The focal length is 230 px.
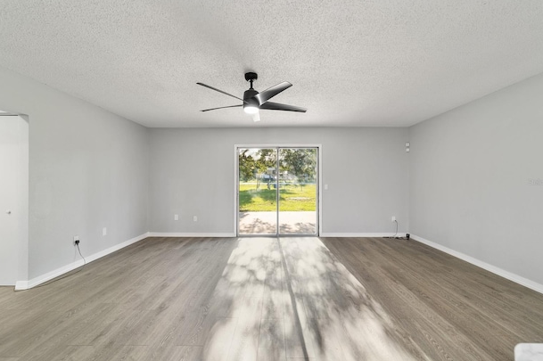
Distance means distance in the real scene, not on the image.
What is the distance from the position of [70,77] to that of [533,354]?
458 cm

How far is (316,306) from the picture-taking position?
2319mm

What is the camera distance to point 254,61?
7.87ft

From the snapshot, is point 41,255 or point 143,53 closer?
point 143,53

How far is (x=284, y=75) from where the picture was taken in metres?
2.69

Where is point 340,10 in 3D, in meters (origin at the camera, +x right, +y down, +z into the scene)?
(0.51, -1.26, 1.69)

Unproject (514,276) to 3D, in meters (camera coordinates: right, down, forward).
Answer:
(3.10, 1.23, 2.86)

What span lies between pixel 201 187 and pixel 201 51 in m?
3.51

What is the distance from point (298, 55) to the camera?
2.28m

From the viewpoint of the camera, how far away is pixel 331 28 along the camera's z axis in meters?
1.88

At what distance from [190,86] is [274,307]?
2843mm

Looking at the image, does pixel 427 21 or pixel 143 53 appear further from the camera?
pixel 143 53

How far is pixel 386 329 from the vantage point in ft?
6.35

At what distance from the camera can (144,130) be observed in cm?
524

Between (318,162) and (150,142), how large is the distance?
3.94 m

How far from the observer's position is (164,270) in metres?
3.29

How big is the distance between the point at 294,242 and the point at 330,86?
3134 mm

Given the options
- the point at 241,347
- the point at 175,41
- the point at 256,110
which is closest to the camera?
the point at 241,347

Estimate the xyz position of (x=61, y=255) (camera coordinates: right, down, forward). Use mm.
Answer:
(-2910, 1039, 3202)

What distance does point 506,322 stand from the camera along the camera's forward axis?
202cm

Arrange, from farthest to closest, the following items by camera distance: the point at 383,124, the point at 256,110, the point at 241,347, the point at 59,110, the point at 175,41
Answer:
the point at 383,124
the point at 59,110
the point at 256,110
the point at 175,41
the point at 241,347

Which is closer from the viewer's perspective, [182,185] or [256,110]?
[256,110]

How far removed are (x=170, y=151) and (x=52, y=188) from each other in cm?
245
